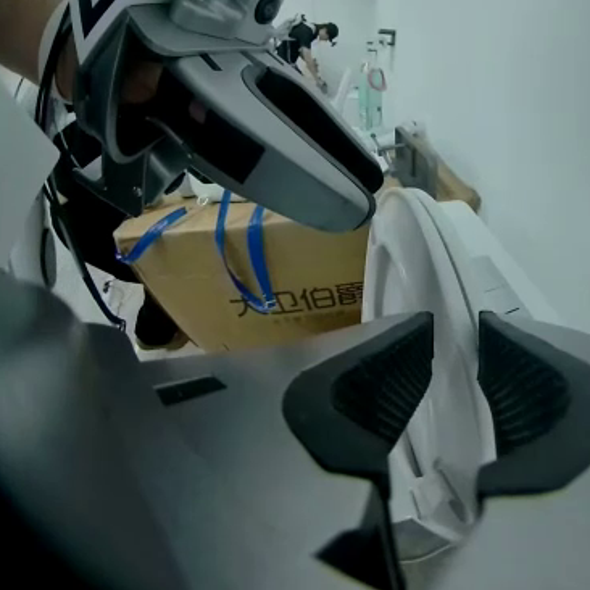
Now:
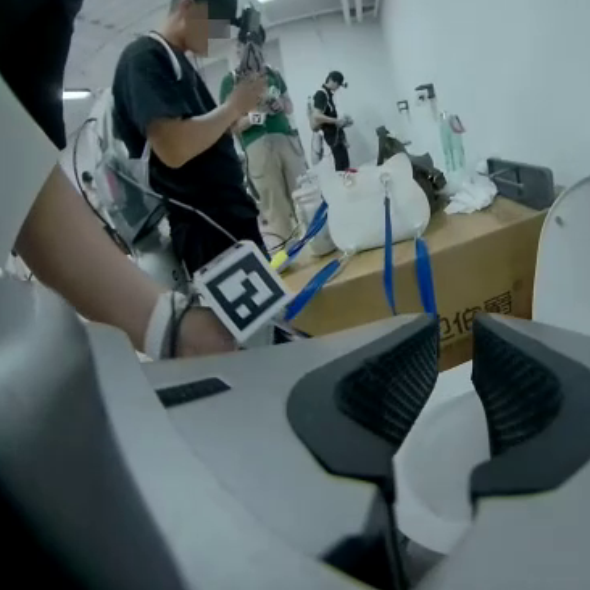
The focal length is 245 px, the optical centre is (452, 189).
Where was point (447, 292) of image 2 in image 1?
[289, 267]
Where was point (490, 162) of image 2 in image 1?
[397, 131]
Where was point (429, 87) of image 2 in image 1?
[392, 34]
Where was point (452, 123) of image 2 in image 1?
[371, 77]
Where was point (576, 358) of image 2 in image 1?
on the gripper
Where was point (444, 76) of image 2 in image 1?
[404, 25]
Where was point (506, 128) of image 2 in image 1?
[435, 97]
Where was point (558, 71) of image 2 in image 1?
[488, 43]
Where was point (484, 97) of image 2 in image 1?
[426, 57]
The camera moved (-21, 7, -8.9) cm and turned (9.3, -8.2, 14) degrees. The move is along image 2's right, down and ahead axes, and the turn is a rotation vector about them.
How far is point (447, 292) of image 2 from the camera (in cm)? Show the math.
In image 1: (289, 267)
Lens distortion: too large to triangulate
Depth ≈ 53.8 cm
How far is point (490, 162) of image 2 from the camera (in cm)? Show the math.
In image 1: (397, 131)
Lens distortion: small
With the camera's turn undone = (397, 131) rotated by (-9.3, 8.2, -14) degrees = (426, 182)
Shift in x = 426 - 490 = -64 px
Pixels from centre = 426 - 452 = -26 px
Depth = (focal length · move right - pixels from centre · move ahead) / shift = (245 · (-21) - (-26) · (-8.9)) / (-64) = (-5145 - 231.4) / (-64) = -5376.4 / (-64) = 84.0 cm
